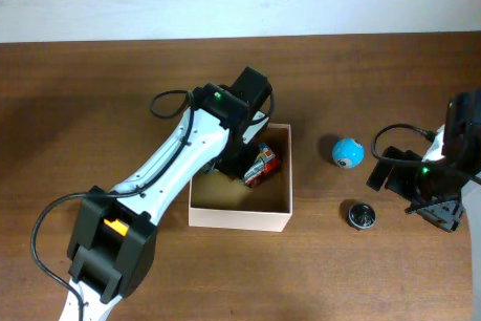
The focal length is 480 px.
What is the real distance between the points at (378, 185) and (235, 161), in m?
0.229
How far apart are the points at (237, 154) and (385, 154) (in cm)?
22.4
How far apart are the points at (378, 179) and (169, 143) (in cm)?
32.5
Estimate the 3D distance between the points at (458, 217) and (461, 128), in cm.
16.4
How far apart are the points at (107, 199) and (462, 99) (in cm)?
45.8
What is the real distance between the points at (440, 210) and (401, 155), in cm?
9.2
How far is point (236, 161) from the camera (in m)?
0.808
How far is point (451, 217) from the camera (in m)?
0.670
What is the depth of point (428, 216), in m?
0.682
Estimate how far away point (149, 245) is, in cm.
53.6
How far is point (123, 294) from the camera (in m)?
0.568
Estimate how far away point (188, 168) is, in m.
0.586
